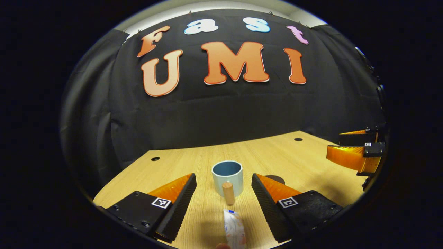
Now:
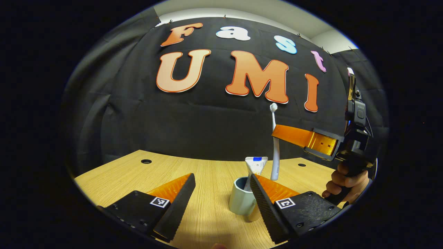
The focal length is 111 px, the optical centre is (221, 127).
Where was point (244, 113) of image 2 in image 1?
[228, 100]
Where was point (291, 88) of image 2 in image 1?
[271, 65]
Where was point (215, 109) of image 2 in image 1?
[200, 101]
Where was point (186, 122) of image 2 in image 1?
[179, 118]
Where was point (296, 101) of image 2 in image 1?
[279, 76]
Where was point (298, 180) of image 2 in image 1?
[290, 160]
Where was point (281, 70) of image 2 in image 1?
[255, 50]
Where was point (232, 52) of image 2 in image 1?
[202, 46]
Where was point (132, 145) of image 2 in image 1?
[142, 148]
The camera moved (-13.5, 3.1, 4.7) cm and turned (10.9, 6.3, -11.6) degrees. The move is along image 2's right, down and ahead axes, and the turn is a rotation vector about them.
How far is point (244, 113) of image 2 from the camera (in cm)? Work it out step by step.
In image 1: (228, 100)
Lens distortion: too large to triangulate
Estimated depth: about 59.7 cm
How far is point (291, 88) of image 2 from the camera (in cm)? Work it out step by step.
In image 1: (271, 65)
Lens distortion: too large to triangulate
Estimated depth: about 58.8 cm
